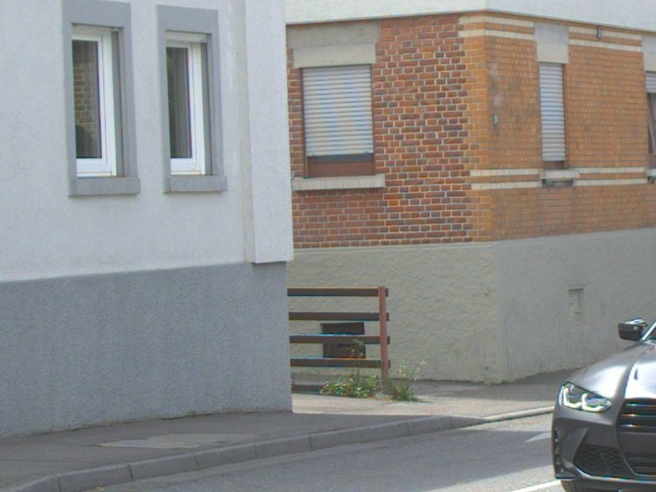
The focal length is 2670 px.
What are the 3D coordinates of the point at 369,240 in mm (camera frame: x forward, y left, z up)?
(31936, -496, 73)

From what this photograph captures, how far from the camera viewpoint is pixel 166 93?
2365 centimetres

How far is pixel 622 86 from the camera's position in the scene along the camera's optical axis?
34.5 metres

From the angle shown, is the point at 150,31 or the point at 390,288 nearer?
the point at 150,31

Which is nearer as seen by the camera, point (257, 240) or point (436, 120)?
point (257, 240)

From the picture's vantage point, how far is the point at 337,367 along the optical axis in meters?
29.1

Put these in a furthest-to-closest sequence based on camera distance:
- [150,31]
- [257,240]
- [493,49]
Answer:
[493,49] → [257,240] → [150,31]

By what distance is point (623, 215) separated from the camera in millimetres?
34435

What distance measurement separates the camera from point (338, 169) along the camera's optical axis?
105 feet

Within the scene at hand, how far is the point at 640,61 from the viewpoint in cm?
3513

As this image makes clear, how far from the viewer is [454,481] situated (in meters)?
18.7

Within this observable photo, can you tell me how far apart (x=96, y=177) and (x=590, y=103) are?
39.9 ft

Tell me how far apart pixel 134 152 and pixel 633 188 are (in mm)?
12837

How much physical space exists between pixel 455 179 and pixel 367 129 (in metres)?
1.31

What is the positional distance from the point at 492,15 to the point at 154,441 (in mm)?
10938

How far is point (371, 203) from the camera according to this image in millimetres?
31858

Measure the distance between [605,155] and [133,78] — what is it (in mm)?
11773

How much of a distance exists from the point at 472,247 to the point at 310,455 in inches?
399

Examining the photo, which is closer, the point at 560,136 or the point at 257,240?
the point at 257,240

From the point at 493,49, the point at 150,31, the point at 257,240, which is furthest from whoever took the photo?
the point at 493,49

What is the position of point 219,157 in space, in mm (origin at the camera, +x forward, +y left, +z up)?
(24809, 1010, 814)

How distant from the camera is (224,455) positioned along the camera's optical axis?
2024cm

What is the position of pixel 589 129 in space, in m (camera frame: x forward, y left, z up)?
(33.47, -3.27, 1.45)
